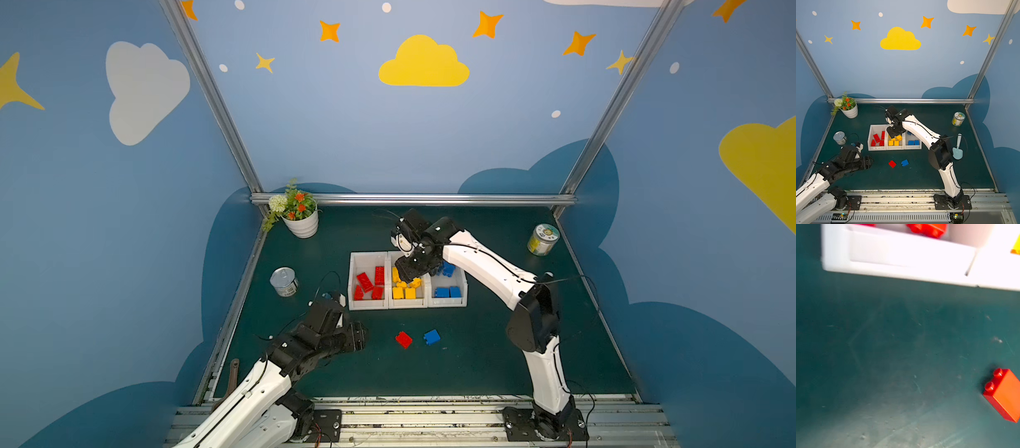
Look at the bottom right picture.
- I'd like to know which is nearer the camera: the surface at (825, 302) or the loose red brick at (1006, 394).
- That's the surface at (825, 302).
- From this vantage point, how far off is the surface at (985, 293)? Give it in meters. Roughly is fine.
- Roughly 0.23 meters from the viewpoint.
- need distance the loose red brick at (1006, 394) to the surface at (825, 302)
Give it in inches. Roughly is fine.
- I'd say 7 inches.
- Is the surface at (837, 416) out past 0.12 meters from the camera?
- yes
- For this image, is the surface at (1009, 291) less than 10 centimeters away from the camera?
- no
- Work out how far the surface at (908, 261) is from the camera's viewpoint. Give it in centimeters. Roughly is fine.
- The camera is 17 centimeters from the surface at (908, 261).
